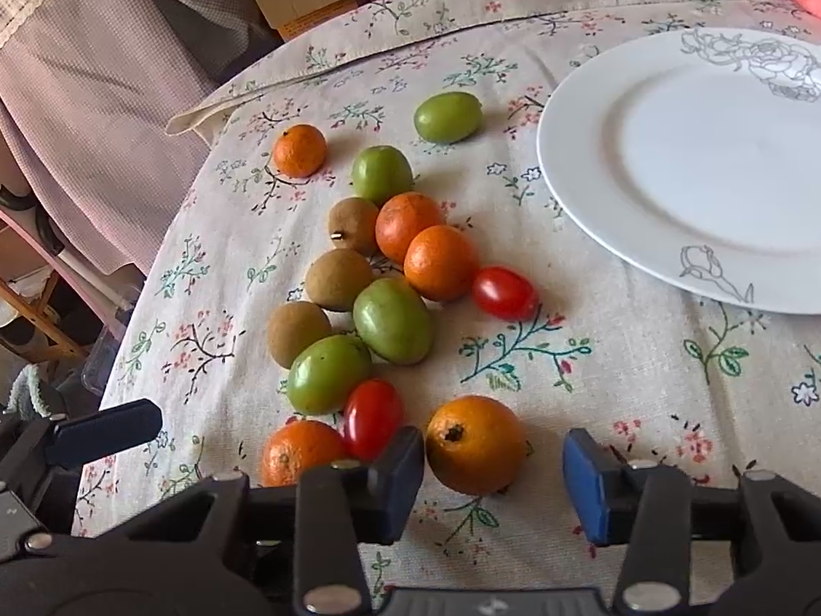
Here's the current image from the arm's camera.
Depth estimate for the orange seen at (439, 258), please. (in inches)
8.2 inches

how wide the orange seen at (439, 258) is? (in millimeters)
28 millimeters

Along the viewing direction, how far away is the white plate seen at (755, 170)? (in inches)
8.7 inches

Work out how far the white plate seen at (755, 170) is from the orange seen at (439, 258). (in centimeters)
14.7 centimeters

